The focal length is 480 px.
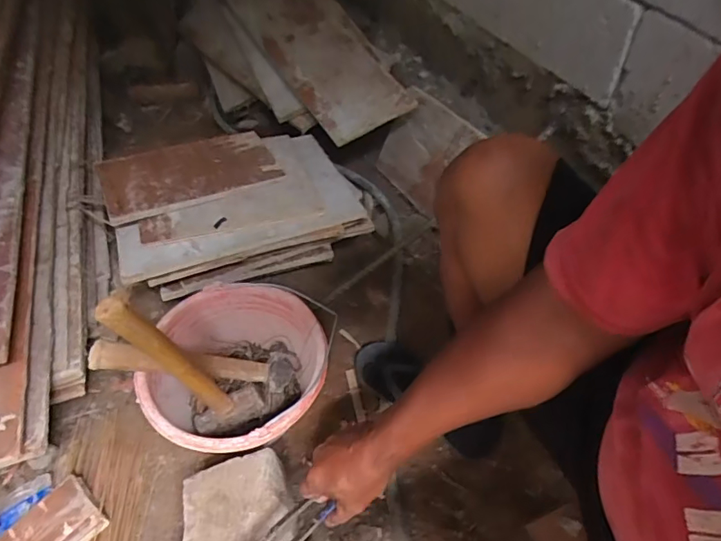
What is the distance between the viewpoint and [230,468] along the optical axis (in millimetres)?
626

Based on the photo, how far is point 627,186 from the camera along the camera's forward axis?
0.306m

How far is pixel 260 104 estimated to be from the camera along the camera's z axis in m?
1.308

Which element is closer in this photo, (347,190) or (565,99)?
(565,99)

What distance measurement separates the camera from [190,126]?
1579 mm

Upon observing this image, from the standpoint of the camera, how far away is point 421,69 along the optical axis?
118.9 cm

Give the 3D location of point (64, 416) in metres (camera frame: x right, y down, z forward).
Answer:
(-0.494, 0.243, 0.813)

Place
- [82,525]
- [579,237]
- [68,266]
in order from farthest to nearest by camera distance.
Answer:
[68,266], [82,525], [579,237]

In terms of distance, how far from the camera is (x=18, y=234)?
0.801 meters

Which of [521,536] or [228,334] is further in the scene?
[228,334]

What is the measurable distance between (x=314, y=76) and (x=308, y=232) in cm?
50.9

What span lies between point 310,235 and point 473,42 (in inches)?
24.05

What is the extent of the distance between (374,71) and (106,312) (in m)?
0.853

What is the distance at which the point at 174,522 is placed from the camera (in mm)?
698

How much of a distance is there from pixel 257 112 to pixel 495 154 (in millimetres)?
1074

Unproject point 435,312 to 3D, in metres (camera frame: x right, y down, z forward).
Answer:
(0.161, 0.090, 1.028)

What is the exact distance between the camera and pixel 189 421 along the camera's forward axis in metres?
0.757

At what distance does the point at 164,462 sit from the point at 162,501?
61mm

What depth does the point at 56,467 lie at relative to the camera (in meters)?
0.761

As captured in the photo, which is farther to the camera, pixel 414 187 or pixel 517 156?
pixel 414 187

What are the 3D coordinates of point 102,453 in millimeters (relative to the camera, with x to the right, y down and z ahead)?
(-391, 277, 741)

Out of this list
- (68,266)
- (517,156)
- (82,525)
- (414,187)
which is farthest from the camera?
(414,187)

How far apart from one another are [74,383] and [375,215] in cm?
69.4
